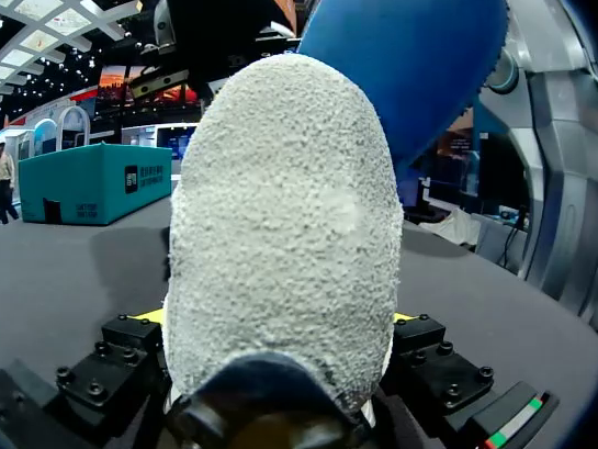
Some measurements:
What distance separates the surface at (461, 292) from the camera? (Unit: millimeters)
Answer:
191
Which is closest to the camera between the surface at (132, 285) and the surface at (104, 246)?
Answer:
surface at (132, 285)
How much more remote from the camera is the surface at (450, 154) than the surface at (135, 246)? (Unit: millimeters)
Answer:
3670
What depth does the camera see the surface at (148, 137) at? (Unit: millimeters)
Answer:
4319
What depth would a depth sensor at the camera report for the surface at (160, 107)? (Unit: millimeters)
Answer:
4209
